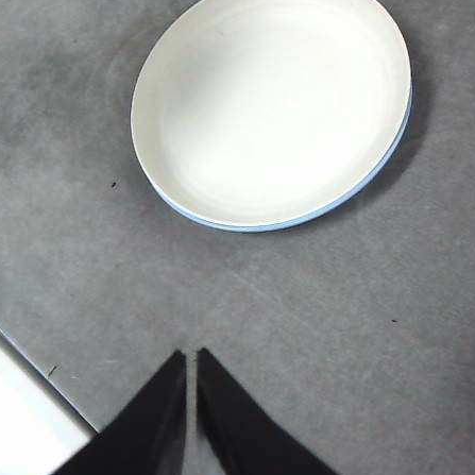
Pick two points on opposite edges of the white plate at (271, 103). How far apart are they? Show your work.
Physical span ~ 20.2 cm
Edges: (132, 114), (408, 114)
Apparent span = 408 - 132 = 276 px
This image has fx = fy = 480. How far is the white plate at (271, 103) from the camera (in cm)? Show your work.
Depth = focal length * physical span / apparent span = 480 * 20.2 / 276 = 35.1 cm
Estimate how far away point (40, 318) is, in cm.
38.5
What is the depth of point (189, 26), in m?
0.402
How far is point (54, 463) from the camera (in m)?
0.335
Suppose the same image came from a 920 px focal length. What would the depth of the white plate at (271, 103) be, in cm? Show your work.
Depth = focal length * physical span / apparent span = 920 * 20.2 / 276 = 67.3 cm
